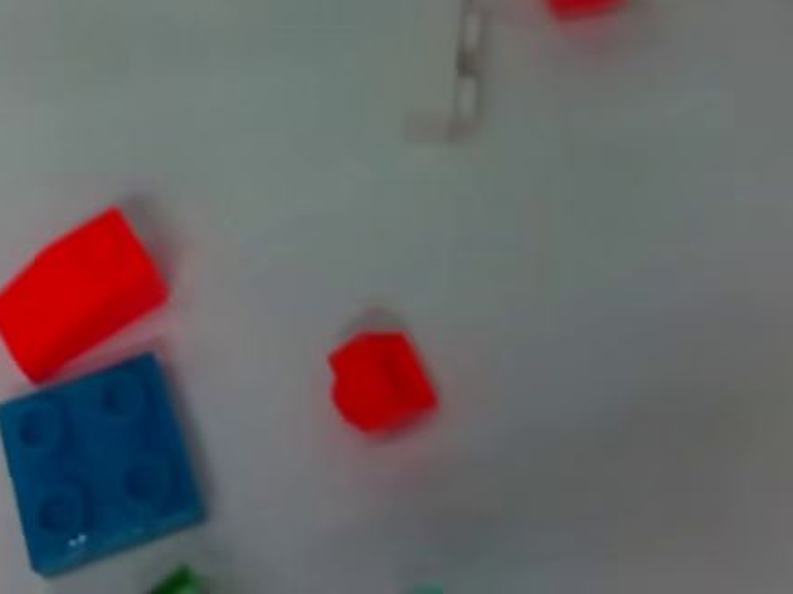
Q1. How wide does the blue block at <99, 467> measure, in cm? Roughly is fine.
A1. I'd say 3 cm.

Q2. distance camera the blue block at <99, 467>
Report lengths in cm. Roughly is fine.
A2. Somewhere near 20 cm.

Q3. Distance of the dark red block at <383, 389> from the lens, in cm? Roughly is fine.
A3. About 20 cm from the camera.

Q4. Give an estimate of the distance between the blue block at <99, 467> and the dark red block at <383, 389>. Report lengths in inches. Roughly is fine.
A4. The distance is about 2 in.

